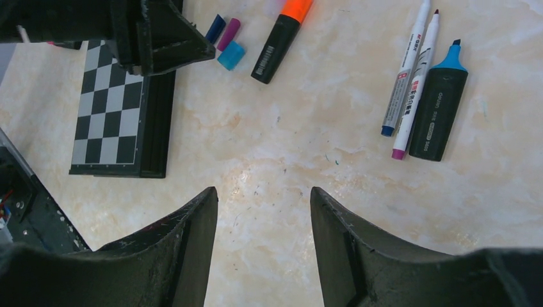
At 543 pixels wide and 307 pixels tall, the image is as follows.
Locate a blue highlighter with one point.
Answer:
(440,102)

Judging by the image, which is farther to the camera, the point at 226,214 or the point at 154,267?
the point at 226,214

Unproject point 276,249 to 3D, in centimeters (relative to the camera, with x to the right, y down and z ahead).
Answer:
(0.5, 9.5, 27.9)

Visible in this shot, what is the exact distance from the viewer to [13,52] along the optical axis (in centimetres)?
67.0

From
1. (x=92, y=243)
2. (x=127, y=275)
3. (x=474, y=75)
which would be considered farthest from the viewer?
(x=92, y=243)

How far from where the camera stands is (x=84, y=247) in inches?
16.60

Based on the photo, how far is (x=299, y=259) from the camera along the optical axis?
26.7 cm

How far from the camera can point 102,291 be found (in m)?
0.050

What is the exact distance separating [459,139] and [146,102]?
0.335 meters

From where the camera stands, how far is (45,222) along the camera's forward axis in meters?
0.479

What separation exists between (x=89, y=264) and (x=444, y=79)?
25.3cm

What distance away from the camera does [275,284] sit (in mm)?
274

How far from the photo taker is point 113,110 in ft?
1.228

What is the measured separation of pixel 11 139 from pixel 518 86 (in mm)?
843

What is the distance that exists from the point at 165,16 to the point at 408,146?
238mm

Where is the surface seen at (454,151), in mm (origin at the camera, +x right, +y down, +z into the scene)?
(148, -3, 221)

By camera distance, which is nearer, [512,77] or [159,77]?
[512,77]

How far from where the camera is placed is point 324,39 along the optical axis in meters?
0.288
